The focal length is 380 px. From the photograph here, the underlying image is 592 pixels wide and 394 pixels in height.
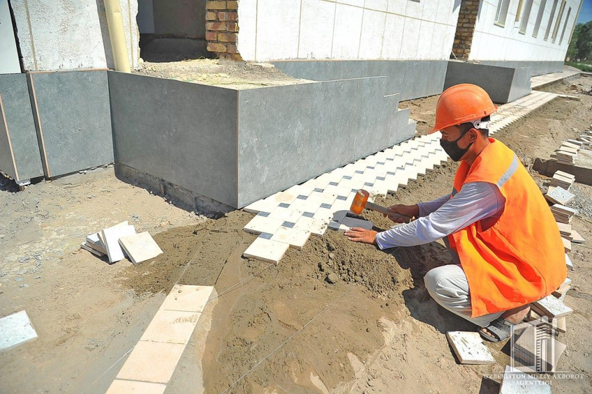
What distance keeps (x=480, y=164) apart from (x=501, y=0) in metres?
16.8

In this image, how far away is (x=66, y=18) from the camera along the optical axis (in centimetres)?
434

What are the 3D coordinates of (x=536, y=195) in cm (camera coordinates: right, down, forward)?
(173, -1, 274)

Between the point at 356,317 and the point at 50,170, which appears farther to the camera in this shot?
the point at 50,170

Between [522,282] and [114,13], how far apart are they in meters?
5.05

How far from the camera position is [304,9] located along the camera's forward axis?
6570 mm

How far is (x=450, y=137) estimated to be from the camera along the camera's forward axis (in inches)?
113

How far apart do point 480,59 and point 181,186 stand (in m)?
15.3

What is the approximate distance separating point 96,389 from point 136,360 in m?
0.26

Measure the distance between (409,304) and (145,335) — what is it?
6.69ft

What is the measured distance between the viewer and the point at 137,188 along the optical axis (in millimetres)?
5203

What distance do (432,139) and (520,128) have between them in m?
3.41

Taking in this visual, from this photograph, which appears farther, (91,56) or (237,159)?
(91,56)

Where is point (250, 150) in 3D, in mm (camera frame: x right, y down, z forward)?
(-485, -500, 4070)

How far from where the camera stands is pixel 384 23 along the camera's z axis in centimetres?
912

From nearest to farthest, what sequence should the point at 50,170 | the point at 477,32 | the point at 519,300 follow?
the point at 519,300
the point at 50,170
the point at 477,32

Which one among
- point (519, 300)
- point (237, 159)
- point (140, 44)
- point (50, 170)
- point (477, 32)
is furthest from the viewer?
point (477, 32)

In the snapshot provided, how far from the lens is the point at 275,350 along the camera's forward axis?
2.54 metres

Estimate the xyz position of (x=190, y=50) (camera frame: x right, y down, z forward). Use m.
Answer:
(-1.87, -2.60, 6.74)

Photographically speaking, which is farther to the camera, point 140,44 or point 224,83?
point 140,44

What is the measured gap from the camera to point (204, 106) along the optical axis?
4.04m

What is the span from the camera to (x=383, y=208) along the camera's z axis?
3.79 m

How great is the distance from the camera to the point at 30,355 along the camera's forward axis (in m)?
2.58
